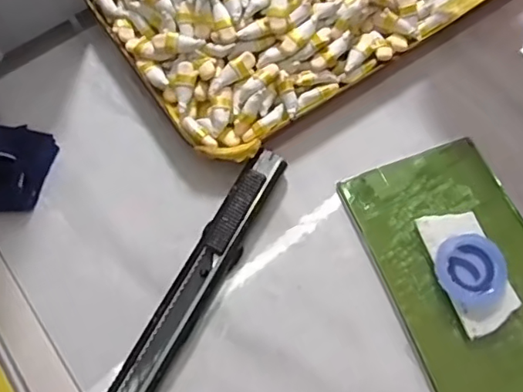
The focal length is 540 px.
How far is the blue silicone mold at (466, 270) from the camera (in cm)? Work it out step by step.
Edges: (476, 234), (476, 317)
Real span ≈ 3.3 cm
Apparent span = 317 − 234 = 83 px
Depth = focal length × real span / apparent span = 540 × 3.3 / 83 = 21.5 cm
